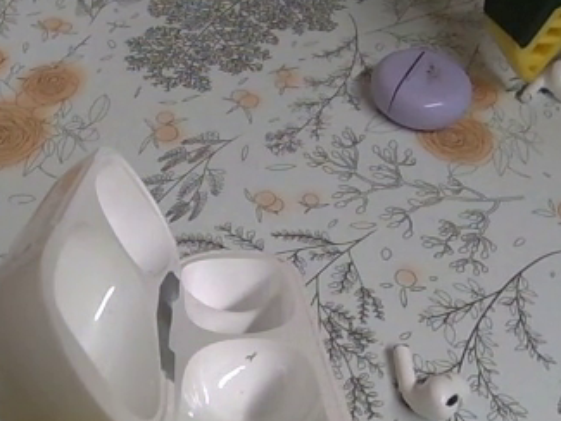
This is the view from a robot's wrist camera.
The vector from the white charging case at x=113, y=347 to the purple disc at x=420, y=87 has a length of 0.286 m.
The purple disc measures 0.048 m across.
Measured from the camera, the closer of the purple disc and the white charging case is the white charging case.
